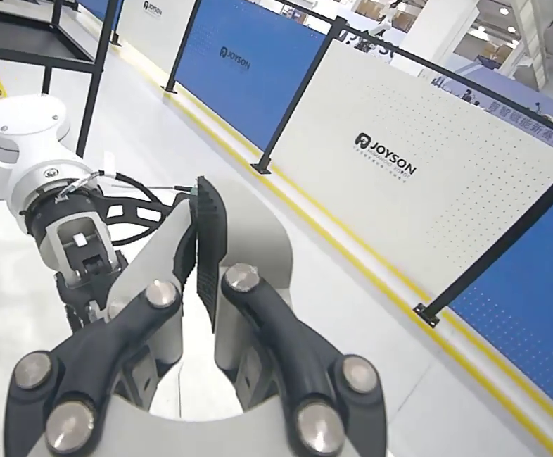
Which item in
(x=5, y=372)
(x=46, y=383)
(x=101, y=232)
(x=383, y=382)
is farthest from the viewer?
(x=383, y=382)

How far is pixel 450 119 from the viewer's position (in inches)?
66.13

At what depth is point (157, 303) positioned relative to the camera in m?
0.08

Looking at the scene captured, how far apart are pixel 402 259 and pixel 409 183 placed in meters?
0.41

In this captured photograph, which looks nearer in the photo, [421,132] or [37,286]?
[37,286]

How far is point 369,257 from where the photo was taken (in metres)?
2.08

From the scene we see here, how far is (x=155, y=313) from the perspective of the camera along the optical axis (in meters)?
0.08

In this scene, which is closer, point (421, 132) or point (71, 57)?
point (71, 57)

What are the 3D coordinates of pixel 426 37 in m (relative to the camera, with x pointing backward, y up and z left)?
(-5.601, 3.053, -2.431)

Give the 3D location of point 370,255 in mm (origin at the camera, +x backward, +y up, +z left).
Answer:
(-2085, -159, -501)

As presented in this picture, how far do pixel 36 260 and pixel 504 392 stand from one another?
2.17 metres

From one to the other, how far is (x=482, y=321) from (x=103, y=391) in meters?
2.20

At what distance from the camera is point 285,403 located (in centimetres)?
6.8

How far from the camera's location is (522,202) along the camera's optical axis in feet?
5.54

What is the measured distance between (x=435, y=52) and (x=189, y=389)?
21.444 feet

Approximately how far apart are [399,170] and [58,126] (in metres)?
1.75

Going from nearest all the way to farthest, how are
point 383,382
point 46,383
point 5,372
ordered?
point 46,383 < point 5,372 < point 383,382

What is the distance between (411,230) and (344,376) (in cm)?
193.9

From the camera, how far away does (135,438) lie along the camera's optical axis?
6.0 centimetres

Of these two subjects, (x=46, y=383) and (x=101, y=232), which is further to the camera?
(x=101, y=232)

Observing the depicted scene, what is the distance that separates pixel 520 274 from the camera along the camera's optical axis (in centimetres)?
183.2

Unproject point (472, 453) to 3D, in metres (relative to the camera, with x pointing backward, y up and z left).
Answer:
(-1.562, -0.868, -0.749)

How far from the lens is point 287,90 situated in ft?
6.32
